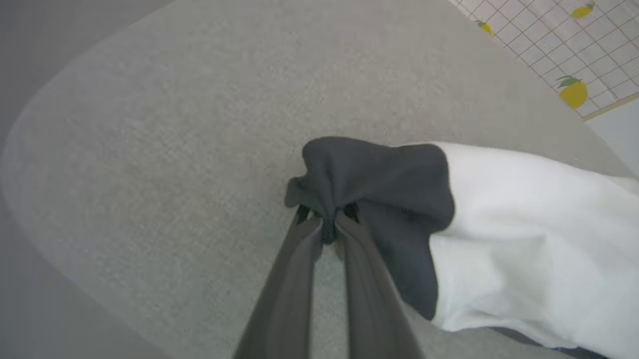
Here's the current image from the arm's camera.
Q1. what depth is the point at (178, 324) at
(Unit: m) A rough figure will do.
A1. Maybe 0.15 m.

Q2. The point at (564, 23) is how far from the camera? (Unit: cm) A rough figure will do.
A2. About 61 cm from the camera.

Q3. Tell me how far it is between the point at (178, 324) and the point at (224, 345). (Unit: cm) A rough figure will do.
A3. roughly 3 cm

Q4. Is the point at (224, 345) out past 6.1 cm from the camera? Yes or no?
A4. Yes.

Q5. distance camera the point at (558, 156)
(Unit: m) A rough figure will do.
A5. The camera is 0.27 m from the point at (558, 156).

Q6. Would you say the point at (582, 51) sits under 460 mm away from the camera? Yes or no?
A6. No.

